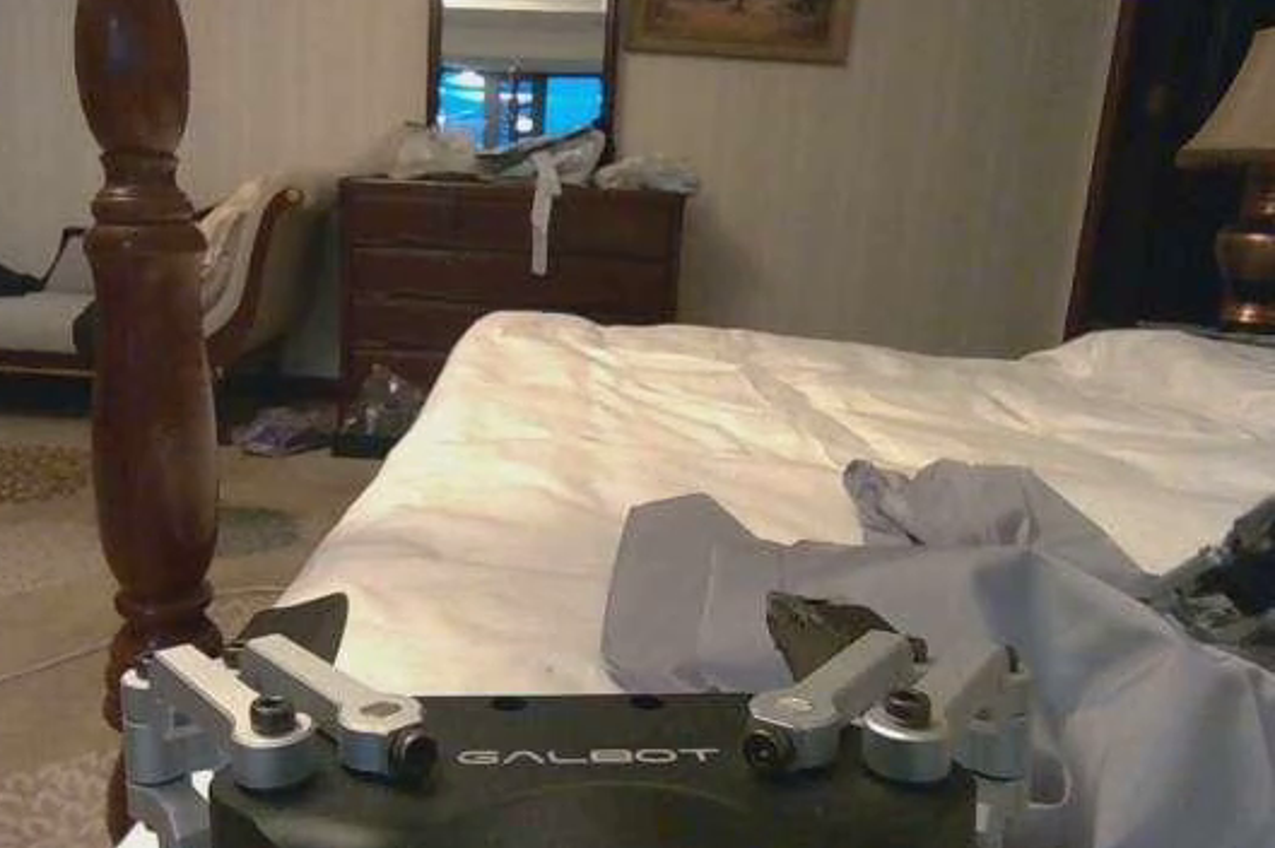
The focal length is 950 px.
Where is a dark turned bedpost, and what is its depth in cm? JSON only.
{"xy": [145, 287], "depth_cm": 71.2}
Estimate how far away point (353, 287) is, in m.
3.30
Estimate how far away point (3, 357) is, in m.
3.12
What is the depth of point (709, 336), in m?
1.74
